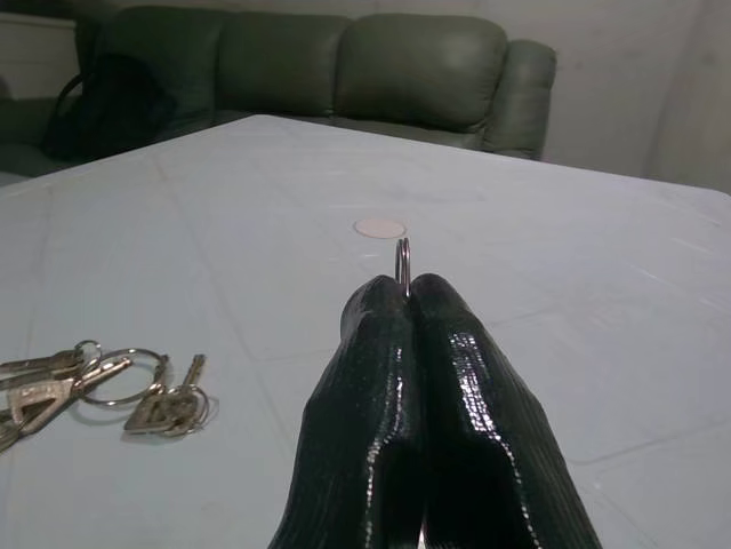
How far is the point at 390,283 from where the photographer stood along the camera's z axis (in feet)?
0.316

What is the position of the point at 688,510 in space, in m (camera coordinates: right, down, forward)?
(0.135, 0.101, 0.194)

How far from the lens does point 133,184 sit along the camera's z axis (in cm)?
50.0

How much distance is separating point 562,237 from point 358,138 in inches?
19.30

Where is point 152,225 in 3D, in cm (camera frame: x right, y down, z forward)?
(-18.8, -3.8, 41.2)

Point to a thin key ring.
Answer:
[400,257]

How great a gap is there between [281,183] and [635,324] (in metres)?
0.381

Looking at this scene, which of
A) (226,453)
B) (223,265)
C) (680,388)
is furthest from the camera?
(223,265)

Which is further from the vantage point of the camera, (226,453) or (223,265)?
(223,265)

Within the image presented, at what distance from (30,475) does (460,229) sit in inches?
14.38

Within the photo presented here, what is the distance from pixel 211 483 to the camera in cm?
19.0

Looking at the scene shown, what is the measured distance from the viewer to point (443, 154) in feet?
2.634

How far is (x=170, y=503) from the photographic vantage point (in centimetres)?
18.2

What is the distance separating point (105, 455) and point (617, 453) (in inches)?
9.11

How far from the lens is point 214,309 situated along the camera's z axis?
0.303 meters

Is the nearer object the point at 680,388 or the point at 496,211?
the point at 680,388

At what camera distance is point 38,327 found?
0.895 ft

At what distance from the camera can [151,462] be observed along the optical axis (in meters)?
0.197
